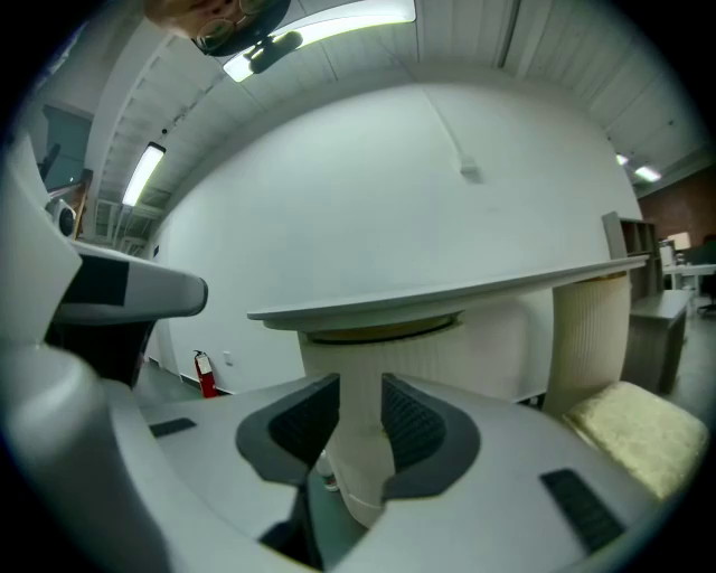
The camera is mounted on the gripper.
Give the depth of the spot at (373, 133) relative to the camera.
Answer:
Around 78.0 cm.
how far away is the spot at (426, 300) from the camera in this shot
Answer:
Around 14.4 cm.
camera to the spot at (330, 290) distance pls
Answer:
Around 81.4 cm.
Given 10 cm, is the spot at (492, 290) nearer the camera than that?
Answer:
Nope.
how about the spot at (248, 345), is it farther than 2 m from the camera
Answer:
Nope.
